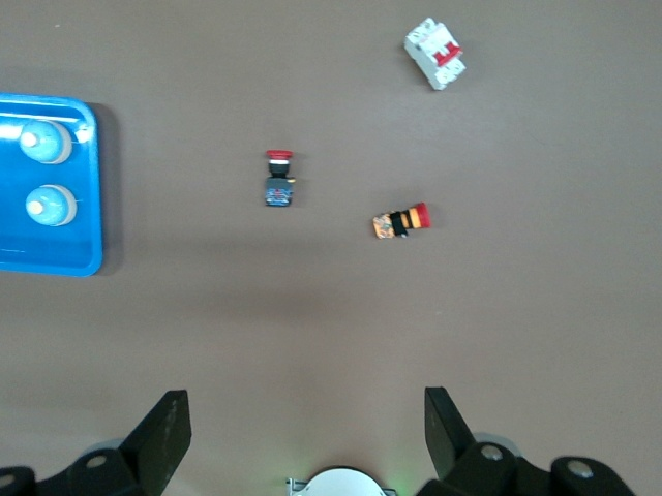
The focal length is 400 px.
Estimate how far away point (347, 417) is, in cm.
65.8
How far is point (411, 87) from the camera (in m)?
0.554
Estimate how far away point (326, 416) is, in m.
0.660
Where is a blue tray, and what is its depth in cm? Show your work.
Position in the image: (65, 250)
Endpoints: (51, 96), (51, 273)
Apparent size = 273 - 96 = 177 px
Real size ≈ 26.2 cm
Depth = focal length * real size / apparent size = 400 * 26.2 / 177 = 59.2 cm
